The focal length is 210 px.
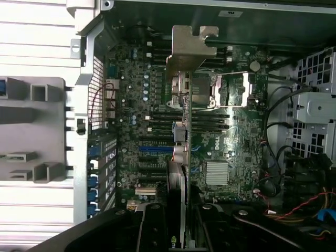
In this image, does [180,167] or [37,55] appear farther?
[37,55]

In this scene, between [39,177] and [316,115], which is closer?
[316,115]

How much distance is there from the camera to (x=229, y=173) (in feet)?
1.333

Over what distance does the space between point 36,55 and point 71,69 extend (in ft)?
0.245

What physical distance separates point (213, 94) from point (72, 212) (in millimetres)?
372

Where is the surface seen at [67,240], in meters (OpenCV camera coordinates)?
(-0.037, 0.042, 0.076)

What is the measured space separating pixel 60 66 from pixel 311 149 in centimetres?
49.4

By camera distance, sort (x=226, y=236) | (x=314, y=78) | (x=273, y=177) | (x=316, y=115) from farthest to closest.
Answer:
1. (x=273, y=177)
2. (x=314, y=78)
3. (x=316, y=115)
4. (x=226, y=236)

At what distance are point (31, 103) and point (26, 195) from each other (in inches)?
7.37

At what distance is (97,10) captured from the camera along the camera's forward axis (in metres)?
0.239

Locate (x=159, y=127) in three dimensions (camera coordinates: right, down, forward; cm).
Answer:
(-1.7, -0.2, 39.5)

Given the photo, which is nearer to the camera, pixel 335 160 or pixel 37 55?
pixel 335 160

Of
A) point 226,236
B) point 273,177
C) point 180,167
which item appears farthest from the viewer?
point 273,177

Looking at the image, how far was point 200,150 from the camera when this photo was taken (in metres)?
0.402

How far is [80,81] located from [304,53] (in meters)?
0.401

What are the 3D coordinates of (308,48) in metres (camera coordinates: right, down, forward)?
(0.265, -0.150, 0.385)

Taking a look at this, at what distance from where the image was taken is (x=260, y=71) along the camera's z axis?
395mm

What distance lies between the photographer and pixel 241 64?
393 mm

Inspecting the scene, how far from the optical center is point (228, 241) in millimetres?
74

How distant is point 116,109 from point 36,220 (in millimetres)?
289

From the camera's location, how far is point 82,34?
0.249m

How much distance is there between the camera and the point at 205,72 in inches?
15.36

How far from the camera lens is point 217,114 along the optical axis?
396 mm
